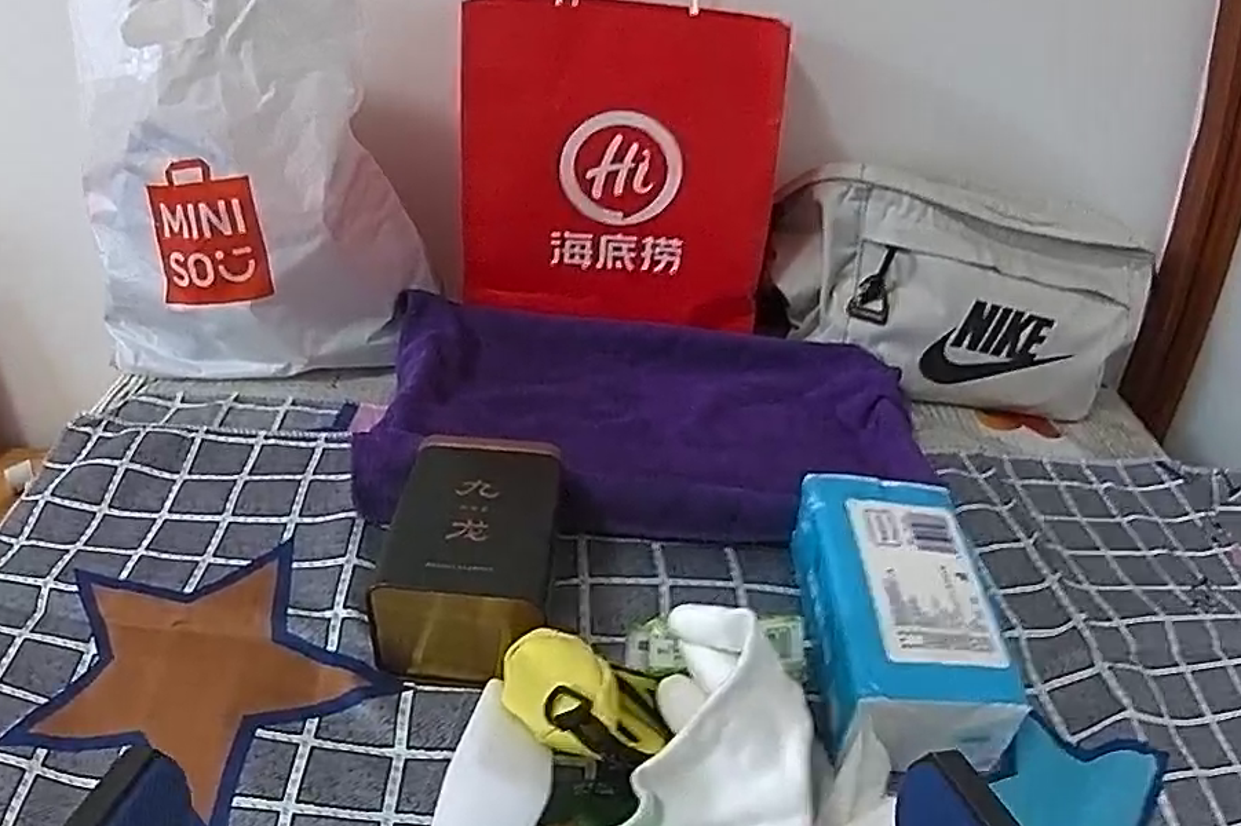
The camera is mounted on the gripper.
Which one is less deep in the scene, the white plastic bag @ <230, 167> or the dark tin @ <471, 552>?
dark tin
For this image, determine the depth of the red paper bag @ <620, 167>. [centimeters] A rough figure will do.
57
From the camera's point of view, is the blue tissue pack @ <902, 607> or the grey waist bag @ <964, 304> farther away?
grey waist bag
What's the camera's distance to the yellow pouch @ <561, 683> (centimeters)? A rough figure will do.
31
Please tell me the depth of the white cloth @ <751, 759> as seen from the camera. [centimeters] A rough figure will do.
29
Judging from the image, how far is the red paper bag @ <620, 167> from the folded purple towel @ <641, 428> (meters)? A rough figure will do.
0.19
